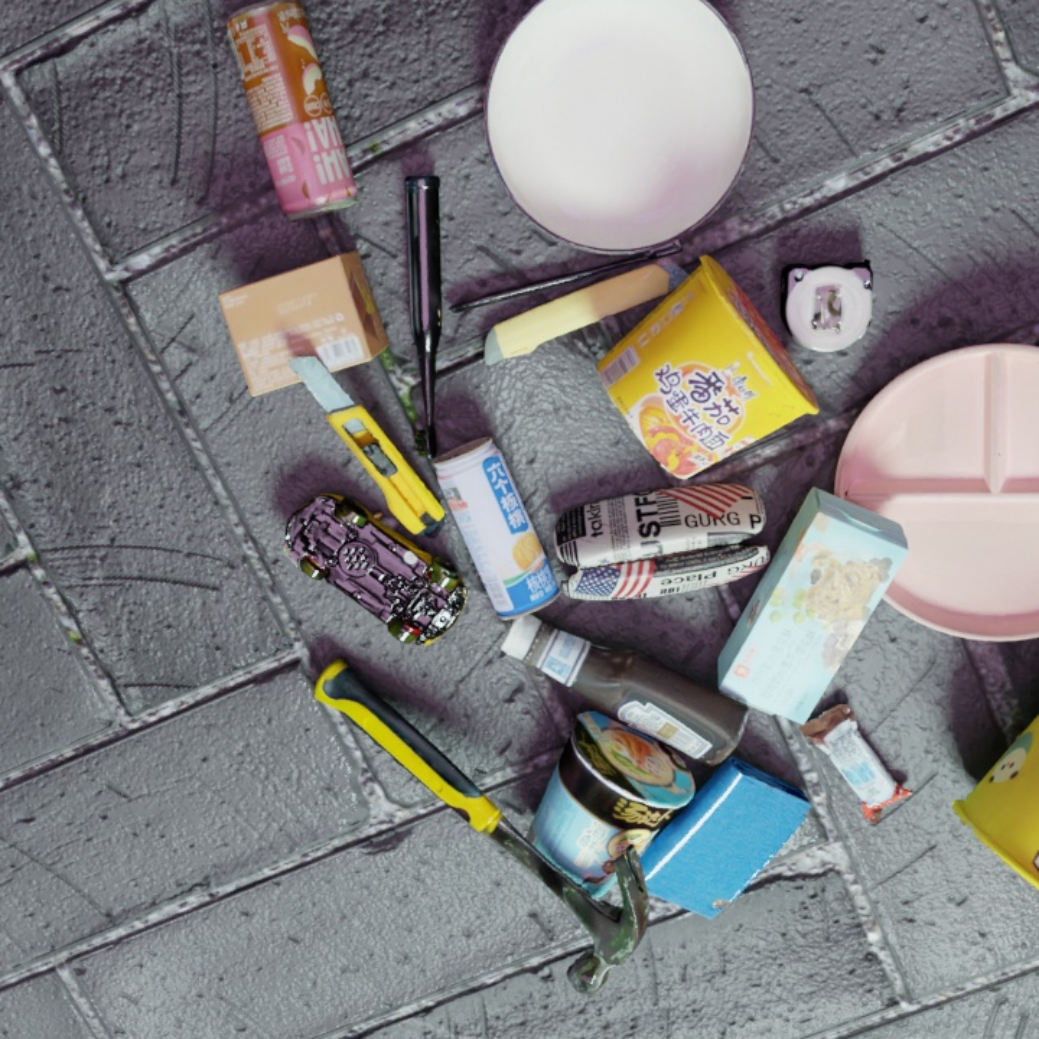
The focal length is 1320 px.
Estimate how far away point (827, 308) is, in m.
0.962
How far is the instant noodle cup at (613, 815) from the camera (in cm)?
105.5
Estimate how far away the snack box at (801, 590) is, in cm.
101.0
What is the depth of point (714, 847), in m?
1.046
